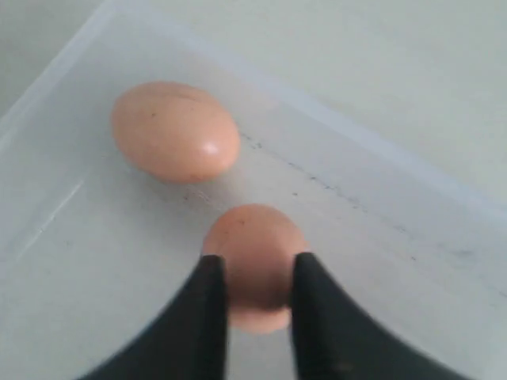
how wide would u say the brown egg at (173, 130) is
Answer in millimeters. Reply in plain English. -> Somewhere near 55 mm.
